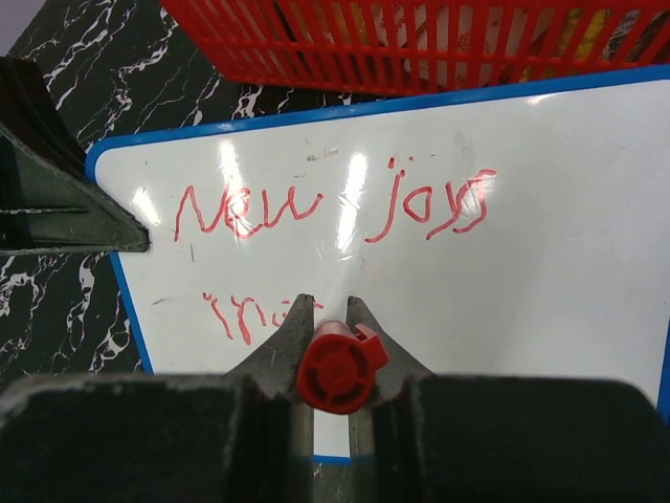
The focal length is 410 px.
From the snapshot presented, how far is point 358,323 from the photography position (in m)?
0.112

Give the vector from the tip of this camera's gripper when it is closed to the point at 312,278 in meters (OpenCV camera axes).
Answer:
(-0.013, -0.007, 0.073)

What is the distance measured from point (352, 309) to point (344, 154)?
9.6 centimetres

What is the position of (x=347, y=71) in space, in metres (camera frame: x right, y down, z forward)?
(0.007, -0.157, 0.349)

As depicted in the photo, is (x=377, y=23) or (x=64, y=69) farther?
(x=64, y=69)

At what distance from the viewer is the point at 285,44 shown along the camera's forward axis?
33.7cm

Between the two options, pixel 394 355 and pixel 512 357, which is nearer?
pixel 394 355

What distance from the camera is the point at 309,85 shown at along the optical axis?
0.386 m

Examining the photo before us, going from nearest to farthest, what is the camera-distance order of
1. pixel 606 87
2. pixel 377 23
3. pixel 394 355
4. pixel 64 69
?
pixel 394 355 → pixel 606 87 → pixel 377 23 → pixel 64 69

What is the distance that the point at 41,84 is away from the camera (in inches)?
9.19

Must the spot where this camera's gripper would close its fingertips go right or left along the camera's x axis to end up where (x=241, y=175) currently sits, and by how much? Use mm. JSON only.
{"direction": "left", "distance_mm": 49}

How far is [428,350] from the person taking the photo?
220 mm

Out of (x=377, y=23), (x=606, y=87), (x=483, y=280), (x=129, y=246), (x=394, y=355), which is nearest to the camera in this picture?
(x=394, y=355)

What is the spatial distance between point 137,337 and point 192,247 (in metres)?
0.078

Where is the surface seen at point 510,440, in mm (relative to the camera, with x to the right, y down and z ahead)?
(13, 14, 31)

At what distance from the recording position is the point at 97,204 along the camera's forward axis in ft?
0.727

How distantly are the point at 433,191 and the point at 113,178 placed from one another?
17.3cm

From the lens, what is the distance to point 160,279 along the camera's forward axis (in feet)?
0.792

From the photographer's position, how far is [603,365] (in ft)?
0.668

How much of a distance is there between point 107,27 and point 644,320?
63.8cm

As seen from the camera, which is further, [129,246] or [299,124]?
[129,246]

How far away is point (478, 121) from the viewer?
18.2 centimetres

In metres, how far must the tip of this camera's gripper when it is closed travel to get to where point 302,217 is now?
0.077

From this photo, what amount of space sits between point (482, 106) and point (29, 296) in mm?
430

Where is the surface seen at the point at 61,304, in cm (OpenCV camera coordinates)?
(-25.9, 4.5, 37.9)

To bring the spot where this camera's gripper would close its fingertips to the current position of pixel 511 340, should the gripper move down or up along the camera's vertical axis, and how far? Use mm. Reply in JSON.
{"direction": "down", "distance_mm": 24}

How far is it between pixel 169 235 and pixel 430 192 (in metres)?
0.145
